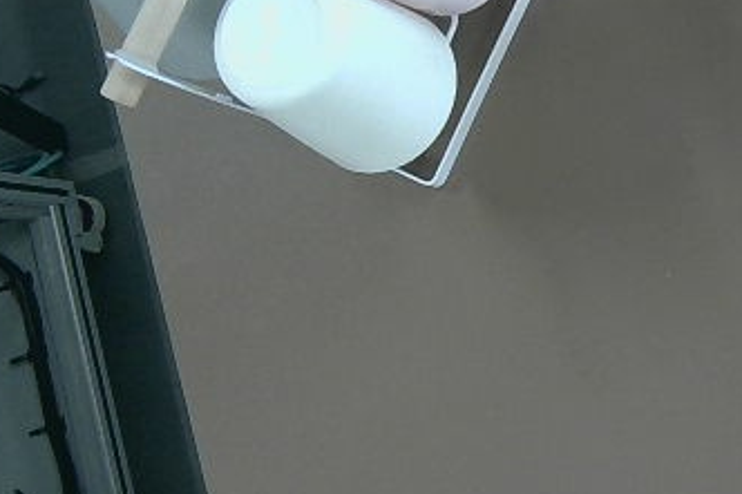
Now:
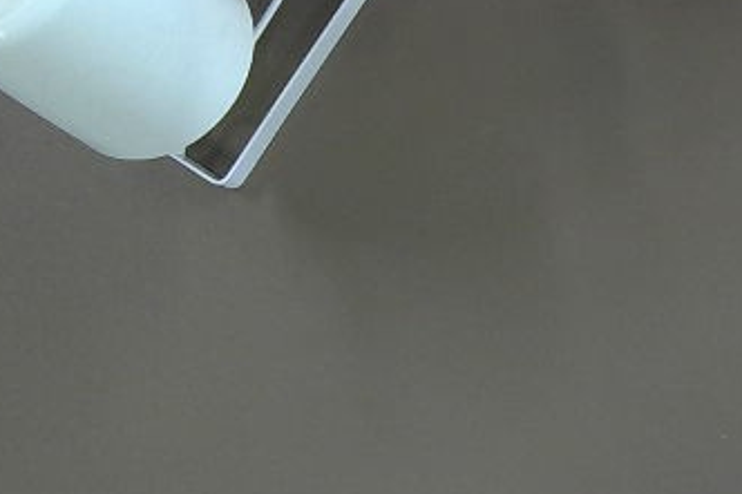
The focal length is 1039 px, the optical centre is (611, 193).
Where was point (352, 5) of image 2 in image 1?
[511, 24]
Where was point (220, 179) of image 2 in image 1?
[429, 181]
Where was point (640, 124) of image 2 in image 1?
out of view
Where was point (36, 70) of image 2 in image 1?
[321, 113]
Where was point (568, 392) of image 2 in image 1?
[734, 314]
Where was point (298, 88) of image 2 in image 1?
[478, 98]
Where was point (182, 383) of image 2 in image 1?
[422, 347]
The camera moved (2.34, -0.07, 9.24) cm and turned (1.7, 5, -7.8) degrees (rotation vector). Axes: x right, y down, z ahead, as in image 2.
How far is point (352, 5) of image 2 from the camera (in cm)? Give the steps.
Match in image 1: (511, 24)
Lens distortion: small
Without the rotation = (511, 24) rotated by (-1.7, -5, 7.8) degrees = (442, 35)
Parallax in x = 442 − 352 = 90 px
Pixels from centre = 442 − 611 = -169 px
Depth = (focal length × move right − pixels from centre × move ahead) / parallax = (1039 × 2.34 − (-169) × 9.24) / 90 = (2431.26 − (-1561.56)) / 90 = 3992.82 / 90 = 44.4 cm
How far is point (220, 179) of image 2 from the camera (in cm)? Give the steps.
Match in image 1: (429, 181)
Lens distortion: small
Without the rotation = (429, 181) rotated by (-1.7, -5, 7.8) degrees = (335, 181)
Parallax in x = 335 − 220 = 115 px
Pixels from centre = 335 − 611 = -276 px
Depth = (focal length × move right − pixels from centre × move ahead) / parallax = (1039 × 2.34 − (-276) × 9.24) / 115 = (2431.26 − (-2550.24)) / 115 = 4981.5 / 115 = 43.3 cm
